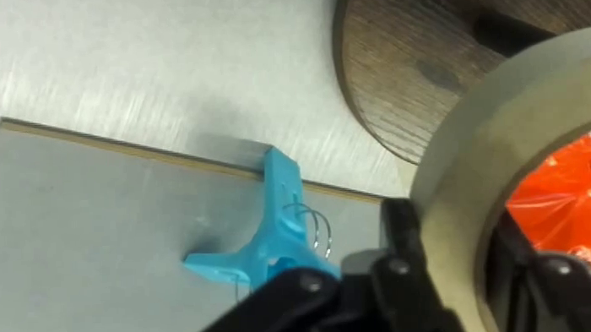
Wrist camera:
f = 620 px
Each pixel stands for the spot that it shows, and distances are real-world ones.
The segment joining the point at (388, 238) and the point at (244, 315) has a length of 4.7 cm.
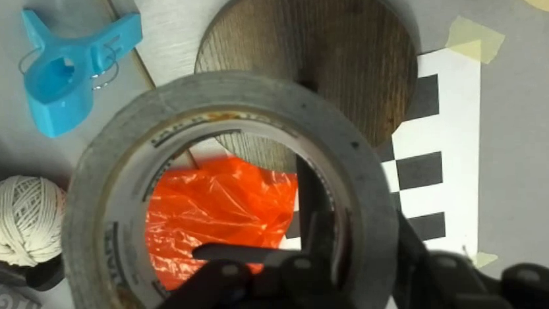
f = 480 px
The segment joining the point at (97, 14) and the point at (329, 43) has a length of 16.7 cm.
